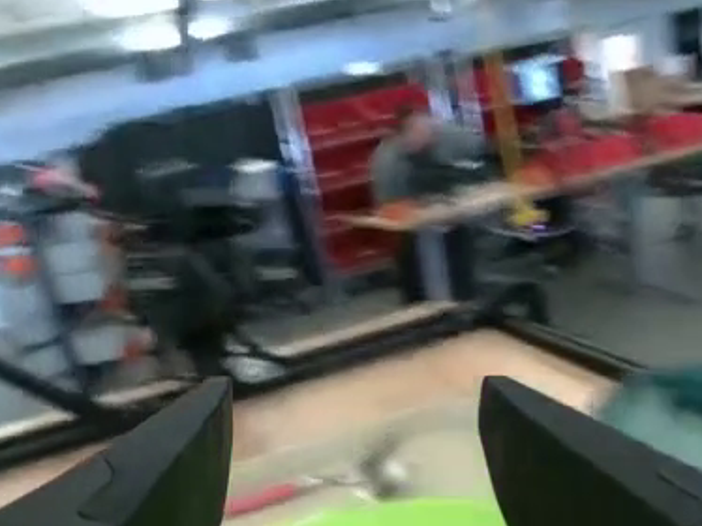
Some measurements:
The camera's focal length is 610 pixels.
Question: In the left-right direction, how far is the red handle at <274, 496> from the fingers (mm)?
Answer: 29 millimetres to the left

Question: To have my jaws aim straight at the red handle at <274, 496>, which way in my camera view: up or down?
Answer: down

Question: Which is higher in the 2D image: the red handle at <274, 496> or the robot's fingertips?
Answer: the robot's fingertips

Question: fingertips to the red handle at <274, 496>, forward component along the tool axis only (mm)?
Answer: about 316 millimetres

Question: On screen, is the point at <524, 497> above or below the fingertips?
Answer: below

